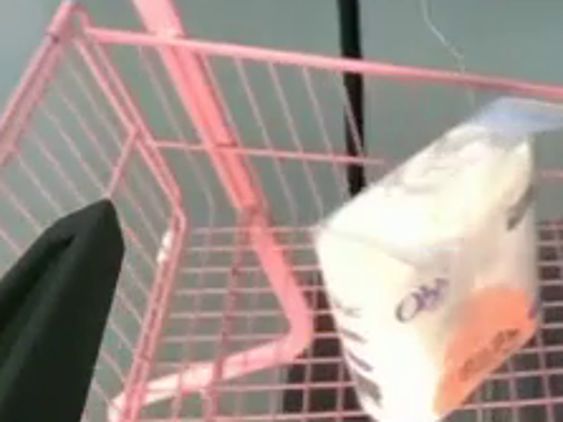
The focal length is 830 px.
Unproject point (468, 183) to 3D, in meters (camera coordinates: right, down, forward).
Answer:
(0.111, -0.016, 0.490)

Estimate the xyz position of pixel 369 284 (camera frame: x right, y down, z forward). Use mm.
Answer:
(50, 41, 467)

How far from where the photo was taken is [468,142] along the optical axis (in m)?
0.504

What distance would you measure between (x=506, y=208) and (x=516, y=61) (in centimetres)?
138.1

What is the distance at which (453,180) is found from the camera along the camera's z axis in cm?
49.2

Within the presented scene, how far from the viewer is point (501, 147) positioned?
0.498m

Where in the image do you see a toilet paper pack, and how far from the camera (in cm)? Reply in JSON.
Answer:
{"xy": [430, 279], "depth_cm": 47.8}

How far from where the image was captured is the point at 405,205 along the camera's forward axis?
0.485 meters

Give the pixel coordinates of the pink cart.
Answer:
(208,49)

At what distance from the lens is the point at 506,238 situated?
0.513 metres

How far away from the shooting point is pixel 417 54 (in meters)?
1.835

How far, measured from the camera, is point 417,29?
190.2 cm

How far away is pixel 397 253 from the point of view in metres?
0.468
